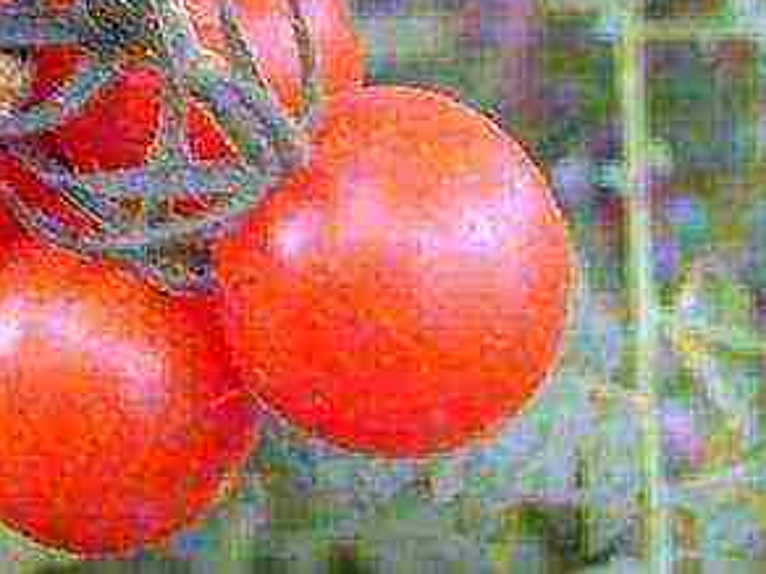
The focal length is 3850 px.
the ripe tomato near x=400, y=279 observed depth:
29.2 cm
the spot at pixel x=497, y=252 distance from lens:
29.5 cm
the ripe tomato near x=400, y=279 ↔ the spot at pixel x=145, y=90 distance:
2.9 cm
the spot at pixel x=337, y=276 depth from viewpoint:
29.2 cm
